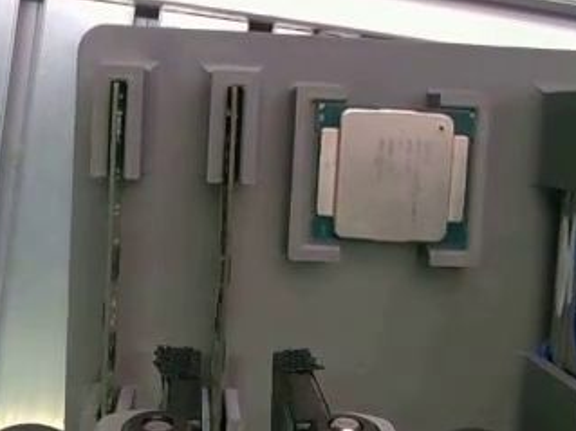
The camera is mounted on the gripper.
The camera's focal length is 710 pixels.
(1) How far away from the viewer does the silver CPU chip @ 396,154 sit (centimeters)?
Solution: 23.1 centimeters
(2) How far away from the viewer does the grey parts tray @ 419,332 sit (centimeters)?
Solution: 24.8 centimeters
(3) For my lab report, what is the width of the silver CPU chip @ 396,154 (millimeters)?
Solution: 38 millimeters
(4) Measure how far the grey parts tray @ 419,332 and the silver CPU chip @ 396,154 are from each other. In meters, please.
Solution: 0.066 meters
